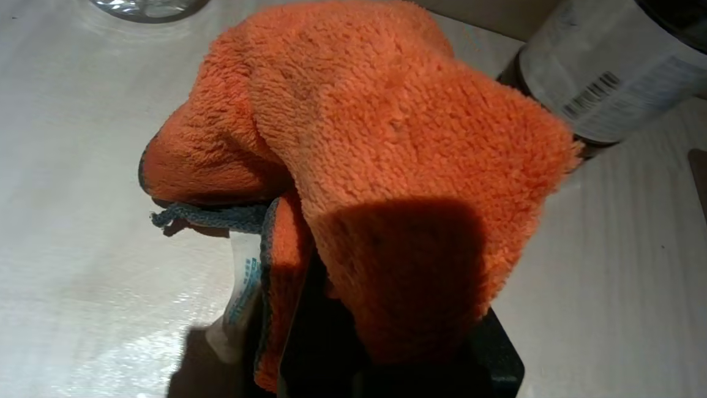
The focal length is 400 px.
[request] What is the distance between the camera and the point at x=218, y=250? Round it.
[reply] About 16 centimetres from the camera.
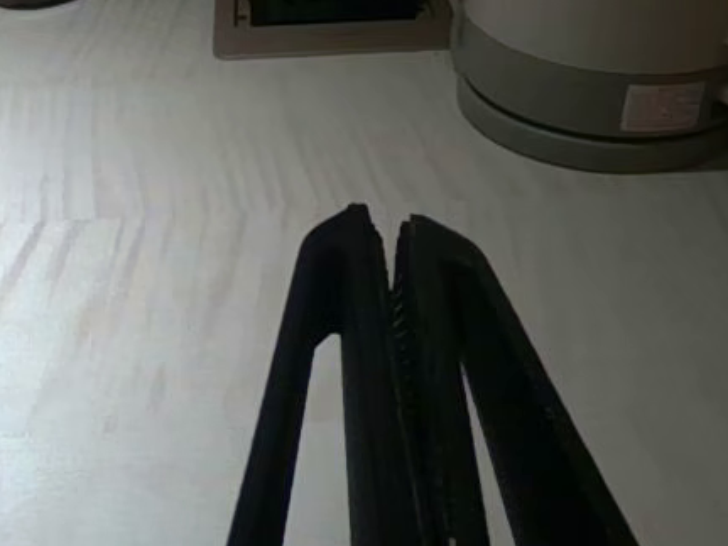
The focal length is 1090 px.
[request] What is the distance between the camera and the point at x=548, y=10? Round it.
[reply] About 47 centimetres from the camera.
